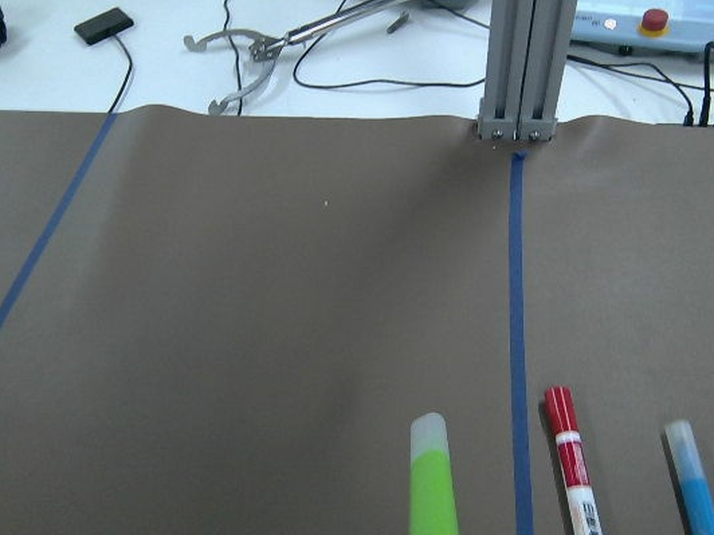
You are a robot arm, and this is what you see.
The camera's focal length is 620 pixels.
Q: what depth is the point at <503, 140> at
Give it in mm. Write numbers in words.
A: Five hundred forty millimetres.
Q: Camera distance of the point at <369, 532>? Give it in mm. Write numbers in words.
A: Three hundred sixty-seven millimetres.
Q: Which has the lower depth value, the point at <0, 314> or the point at <593, 440>?
A: The point at <593, 440>.
Q: How far apart, point to point, are the point at <593, 440> and the point at <503, 140>? Give it in mm. Write numbers in words.
A: Two hundred seventy-one millimetres.
